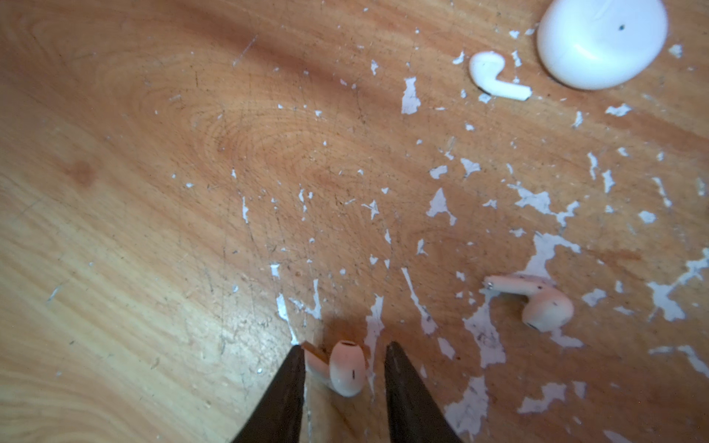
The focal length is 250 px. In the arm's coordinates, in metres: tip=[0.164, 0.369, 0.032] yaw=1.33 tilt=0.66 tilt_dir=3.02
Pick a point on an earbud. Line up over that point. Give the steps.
Earbud: pixel (486, 62)
Going straight down, the gripper lands at: (346, 345)
Offset right in the image ~ 0.067 m
Offset up in the image ~ 0.120 m
Image right, in the arm's axes = (cos(yaw), sin(yaw)) = (cos(1.33), sin(1.33)) = (0.238, 0.971)
Image up, in the arm's axes = (-sin(yaw), cos(yaw)) = (-0.971, 0.238)
Move = offset right * image right + offset up * image up = 0.067 * (0.238, 0.971) + 0.120 * (-0.971, 0.238) = (-0.101, 0.094) m
Target = tip + move = (0.164, 0.369) + (-0.101, 0.094) = (0.063, 0.463) m
Length of the move = sqrt((-0.101)**2 + 0.094**2) = 0.138 m
Lined up before moving (within 0.02 m)? 0.138 >= 0.02, so no
